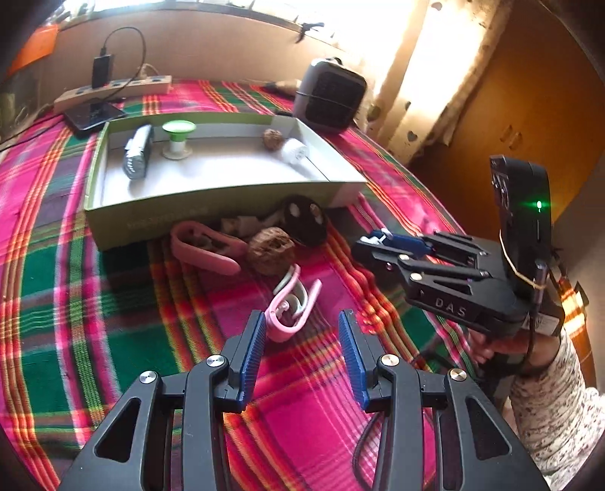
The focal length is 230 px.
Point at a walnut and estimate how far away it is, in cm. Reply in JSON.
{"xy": [271, 253], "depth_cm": 13.9}
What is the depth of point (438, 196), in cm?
95.6
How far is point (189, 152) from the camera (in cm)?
20.3
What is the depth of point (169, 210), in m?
0.123
